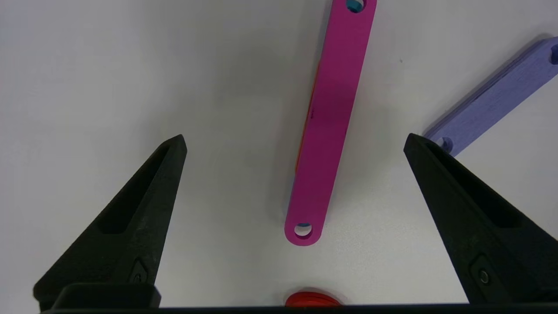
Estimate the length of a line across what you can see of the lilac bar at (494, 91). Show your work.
True span ≈ 2.1 cm
Endpoints: (485, 79), (510, 111)
Apparent span = √((510 − 485)² + (111 − 79)²) = 41 px
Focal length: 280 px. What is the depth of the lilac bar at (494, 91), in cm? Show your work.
Distance from the camera = focal length × true span / apparent span = 280 × 2.1 / 41 = 14.3 cm
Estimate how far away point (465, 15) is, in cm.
14.5
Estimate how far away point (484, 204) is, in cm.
8.4
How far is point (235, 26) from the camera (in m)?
0.139
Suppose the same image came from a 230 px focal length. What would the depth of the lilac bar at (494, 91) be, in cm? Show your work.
Distance from the camera = focal length × true span / apparent span = 230 × 2.1 / 41 = 11.8 cm
